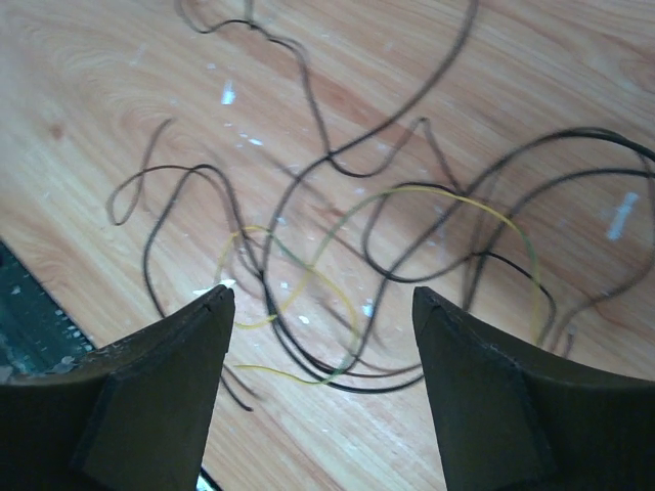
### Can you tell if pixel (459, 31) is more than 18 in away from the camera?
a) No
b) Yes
a)

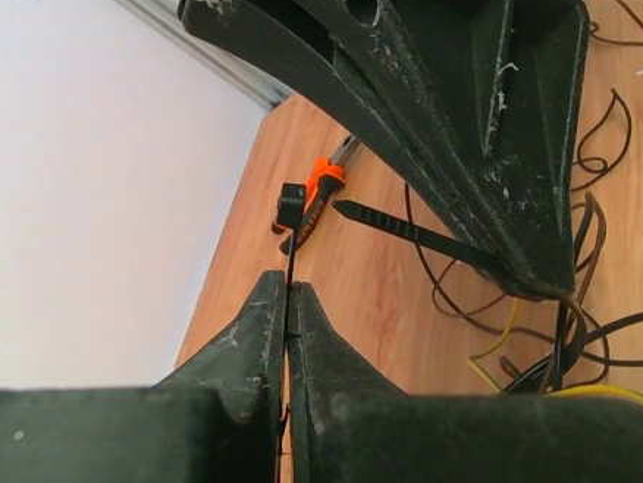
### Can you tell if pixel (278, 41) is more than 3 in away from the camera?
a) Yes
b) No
a)

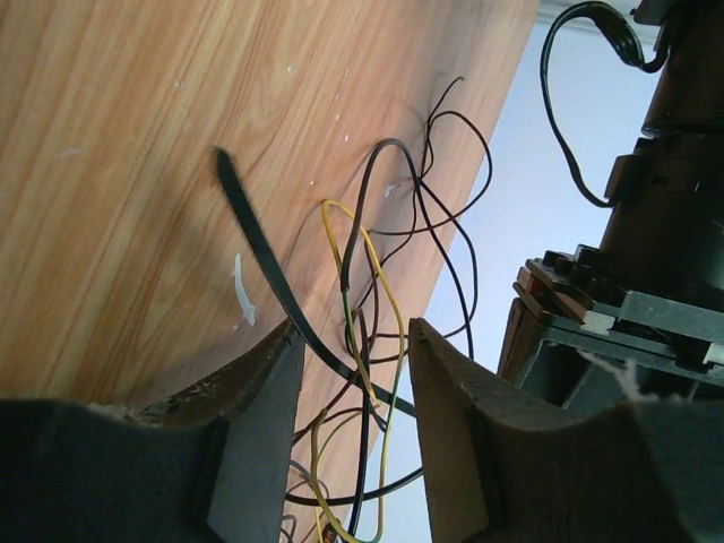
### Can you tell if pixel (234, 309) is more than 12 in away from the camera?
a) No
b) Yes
a)

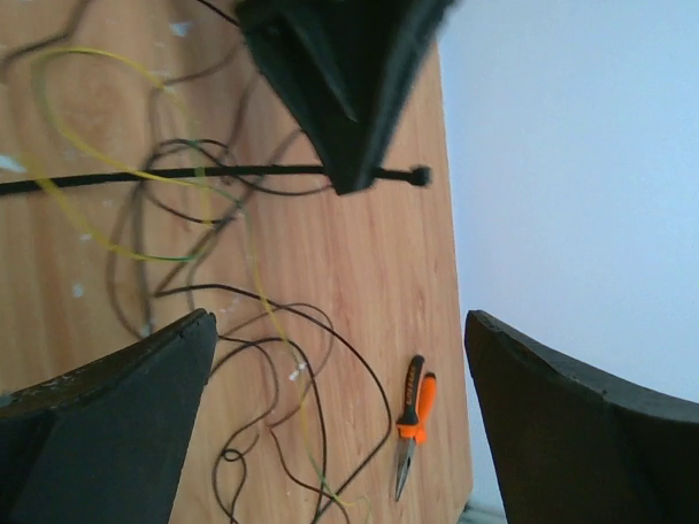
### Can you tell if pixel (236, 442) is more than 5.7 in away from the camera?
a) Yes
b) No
a)

